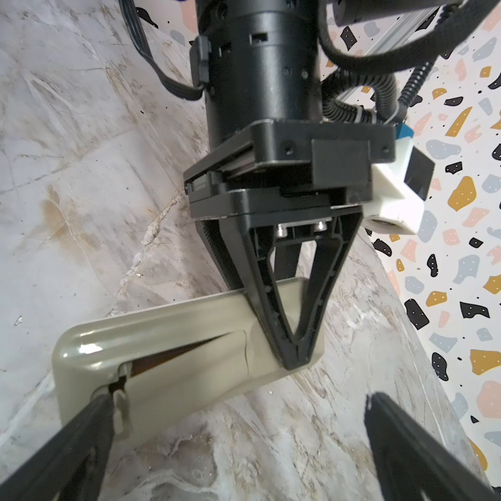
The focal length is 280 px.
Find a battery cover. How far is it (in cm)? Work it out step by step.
Position in the image: (191, 373)
Endpoints: (57, 397), (271, 347)
Size in pixels = sqrt((271 - 57)**2 + (397 - 347)**2) = 220 px
Actual size ~ 9.1 cm
Distance from the camera = focal length * actual size / size in pixels = 280 * 9.1 / 220 = 11.6 cm
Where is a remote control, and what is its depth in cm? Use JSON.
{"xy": [168, 337], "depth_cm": 11.7}
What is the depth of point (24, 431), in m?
0.146
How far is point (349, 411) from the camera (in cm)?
31.8
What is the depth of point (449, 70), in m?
0.583
